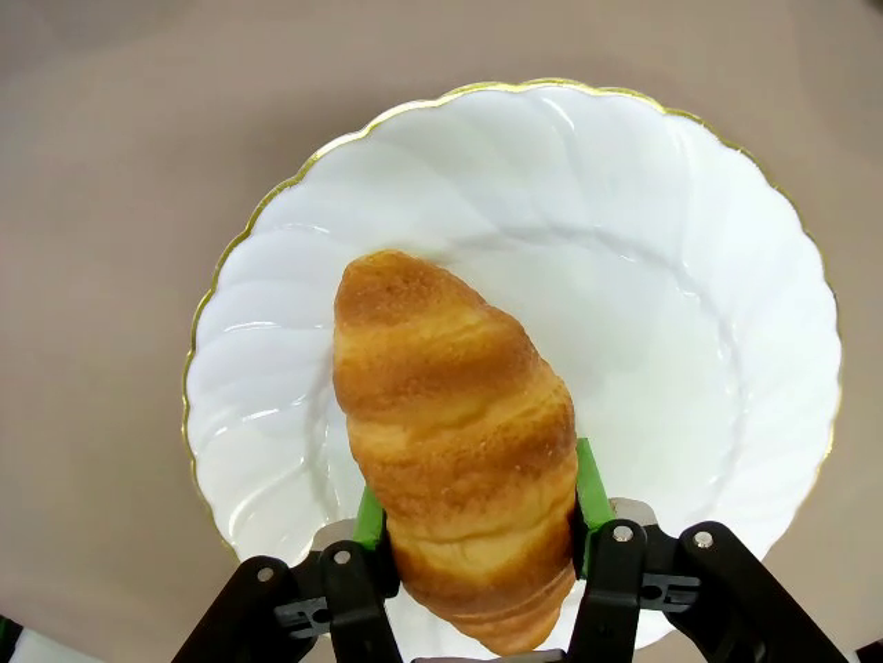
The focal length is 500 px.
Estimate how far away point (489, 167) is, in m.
0.120
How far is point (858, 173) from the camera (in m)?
0.128
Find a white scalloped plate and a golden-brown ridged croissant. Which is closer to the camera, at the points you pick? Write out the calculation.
White scalloped plate: pixel (657, 270), depth ~ 13.1 cm
Golden-brown ridged croissant: pixel (451, 401), depth ~ 10.9 cm
Compare the depths: 10.9 < 13.1
Answer: golden-brown ridged croissant
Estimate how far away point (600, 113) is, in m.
0.113
